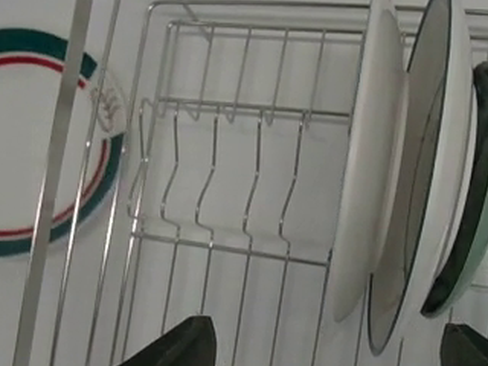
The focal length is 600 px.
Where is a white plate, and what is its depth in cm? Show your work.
Pixel: (369, 176)
Opposite edges: (352, 310), (394, 7)
Size in the image = sqrt((394 - 352)^2 + (310 - 7)^2) = 306 px
Physical size ≈ 14.3 cm
Distance from the camera = focal length * physical size / size in the image = 600 * 14.3 / 306 = 28.0 cm
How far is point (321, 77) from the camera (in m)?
0.461
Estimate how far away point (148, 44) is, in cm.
50.2
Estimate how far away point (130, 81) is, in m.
0.505
